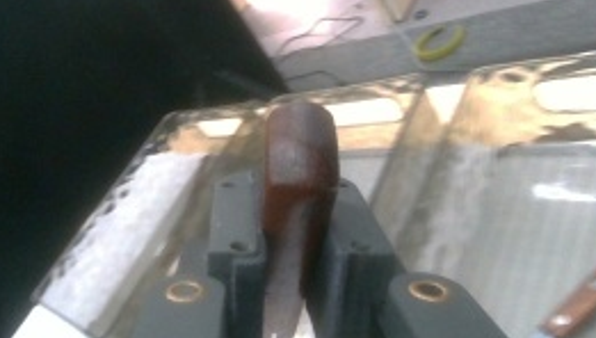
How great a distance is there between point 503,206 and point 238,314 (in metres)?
0.32

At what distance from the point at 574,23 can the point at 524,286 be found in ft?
4.34

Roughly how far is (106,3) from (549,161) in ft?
4.65

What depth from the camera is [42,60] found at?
4.340 feet

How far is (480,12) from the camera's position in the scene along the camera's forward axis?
1.62 metres

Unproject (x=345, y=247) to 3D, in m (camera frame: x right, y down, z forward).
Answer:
(0.007, 0.012, 0.077)

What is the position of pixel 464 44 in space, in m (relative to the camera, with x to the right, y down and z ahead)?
(0.501, -0.380, 1.592)

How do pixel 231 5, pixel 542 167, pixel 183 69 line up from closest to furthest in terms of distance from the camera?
pixel 542 167 < pixel 231 5 < pixel 183 69

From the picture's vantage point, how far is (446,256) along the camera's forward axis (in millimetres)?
328

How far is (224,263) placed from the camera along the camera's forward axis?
0.07 metres

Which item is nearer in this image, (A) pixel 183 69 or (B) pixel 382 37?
(A) pixel 183 69

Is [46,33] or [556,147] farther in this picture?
[46,33]

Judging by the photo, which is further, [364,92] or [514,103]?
[364,92]

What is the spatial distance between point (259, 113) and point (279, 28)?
1964mm

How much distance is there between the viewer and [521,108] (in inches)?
14.32

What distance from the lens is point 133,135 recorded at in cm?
154.2

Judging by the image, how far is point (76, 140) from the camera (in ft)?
4.59

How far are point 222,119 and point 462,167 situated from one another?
0.920 feet

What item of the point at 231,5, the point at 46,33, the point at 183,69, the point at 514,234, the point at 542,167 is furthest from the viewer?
the point at 183,69

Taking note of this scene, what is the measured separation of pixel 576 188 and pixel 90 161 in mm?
1356

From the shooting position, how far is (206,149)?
614 millimetres

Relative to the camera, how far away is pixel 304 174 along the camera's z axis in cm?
7.6

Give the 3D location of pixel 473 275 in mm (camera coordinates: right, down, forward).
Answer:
(113, 69, 338)
